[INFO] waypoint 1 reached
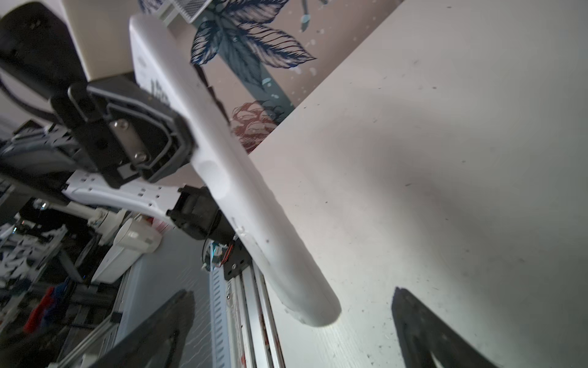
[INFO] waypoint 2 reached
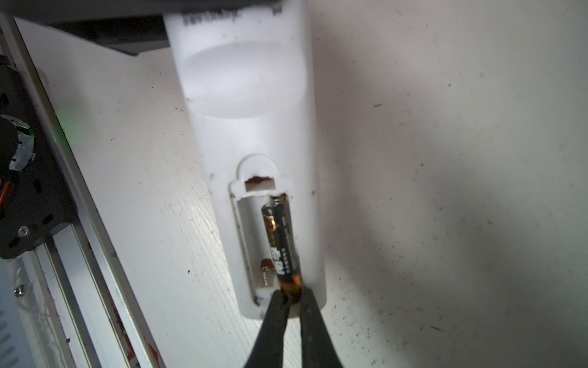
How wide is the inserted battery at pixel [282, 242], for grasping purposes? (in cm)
1.1 centimeters

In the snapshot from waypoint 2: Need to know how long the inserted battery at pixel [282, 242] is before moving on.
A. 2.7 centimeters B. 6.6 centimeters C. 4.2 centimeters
C. 4.2 centimeters

